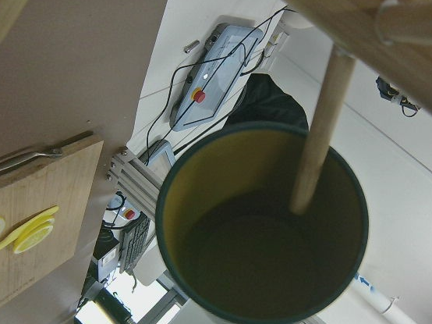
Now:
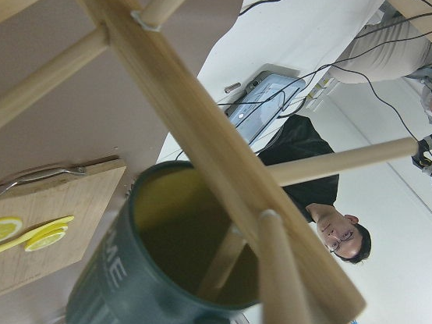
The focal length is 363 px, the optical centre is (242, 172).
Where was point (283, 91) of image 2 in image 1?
[242, 44]
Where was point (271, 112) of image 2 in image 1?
[234, 69]
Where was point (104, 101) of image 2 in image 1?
[67, 65]
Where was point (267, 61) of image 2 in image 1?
[222, 12]
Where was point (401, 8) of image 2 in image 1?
out of view
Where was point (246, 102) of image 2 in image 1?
[208, 60]
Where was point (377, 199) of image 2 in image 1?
[346, 144]
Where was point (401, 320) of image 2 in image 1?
[388, 253]
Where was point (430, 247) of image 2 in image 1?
[403, 179]
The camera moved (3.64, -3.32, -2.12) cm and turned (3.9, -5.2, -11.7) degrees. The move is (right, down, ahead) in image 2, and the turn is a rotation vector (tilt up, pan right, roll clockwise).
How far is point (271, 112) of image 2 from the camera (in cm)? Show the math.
Same point in image 1: (234, 69)
Lens distortion: small
Without the rotation = (234, 69) rotated by (-3.9, 5.2, 11.7) degrees = (285, 99)
Shift in x = 285 - 271 = 14 px
Pixels from centre = 285 - 242 = 43 px
Depth = (focal length * move right - pixels from centre * move ahead) / shift = (363 * 3.64 - 43 * (-2.12)) / 14 = (1321.32 - (-91.16)) / 14 = 1412.48 / 14 = 100.9 cm
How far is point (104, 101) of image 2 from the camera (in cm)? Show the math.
Same point in image 1: (67, 65)
Lens distortion: small
Without the rotation = (67, 65) rotated by (-3.9, 5.2, 11.7) degrees = (130, 66)
Shift in y = 66 - 101 = -35 px
Pixels from centre = 66 - 172 = -106 px
Depth = (focal length * move down - pixels from centre * move ahead) / shift = (363 * (-3.32) - (-106) * (-2.12)) / (-35) = (-1205.16 - 224.72) / (-35) = -1429.88 / (-35) = 40.9 cm
